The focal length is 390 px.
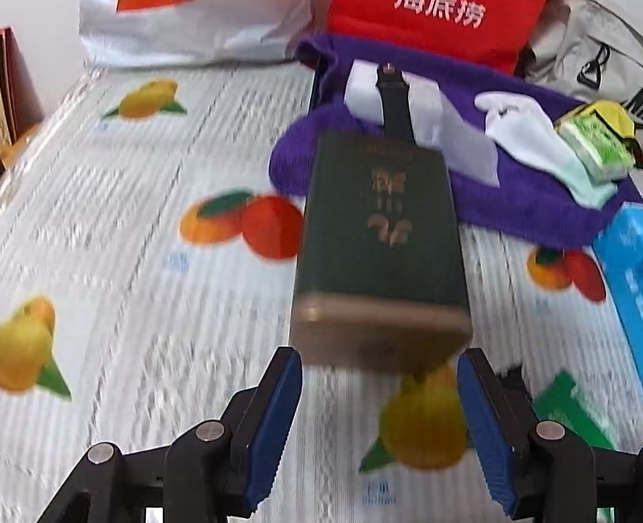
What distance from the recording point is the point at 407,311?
0.507 feet

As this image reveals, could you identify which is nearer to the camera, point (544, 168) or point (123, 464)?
point (123, 464)

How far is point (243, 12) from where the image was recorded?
29.5 centimetres

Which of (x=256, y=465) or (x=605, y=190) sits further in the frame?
(x=605, y=190)

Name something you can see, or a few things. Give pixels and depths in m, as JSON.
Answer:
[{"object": "white glove", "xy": [524, 131], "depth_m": 0.302}, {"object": "grey Nike bag", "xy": [618, 81], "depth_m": 0.334}, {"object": "dark green box", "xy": [380, 250], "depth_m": 0.170}, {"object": "purple towel", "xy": [518, 200], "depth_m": 0.245}, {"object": "green tissue pack", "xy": [596, 138], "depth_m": 0.290}, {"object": "black strap", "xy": [392, 100], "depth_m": 0.280}]

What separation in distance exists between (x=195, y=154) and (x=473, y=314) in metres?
0.23

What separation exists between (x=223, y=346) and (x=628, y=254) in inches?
11.62

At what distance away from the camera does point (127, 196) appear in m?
0.25

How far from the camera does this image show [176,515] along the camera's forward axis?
55 millimetres

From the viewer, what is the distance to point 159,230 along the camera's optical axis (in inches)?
9.32

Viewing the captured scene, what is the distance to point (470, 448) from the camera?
180 millimetres

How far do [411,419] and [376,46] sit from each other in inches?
13.76

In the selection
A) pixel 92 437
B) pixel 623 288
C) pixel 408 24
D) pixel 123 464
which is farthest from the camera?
pixel 408 24

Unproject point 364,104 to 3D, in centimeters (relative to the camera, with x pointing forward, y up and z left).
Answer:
(28.6, 12.4, -3.1)

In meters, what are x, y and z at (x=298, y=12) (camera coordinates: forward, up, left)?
(0.341, 0.258, 0.033)

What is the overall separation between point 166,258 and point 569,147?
36.1cm

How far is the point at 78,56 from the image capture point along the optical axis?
334 millimetres

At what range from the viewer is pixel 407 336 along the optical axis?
160 millimetres
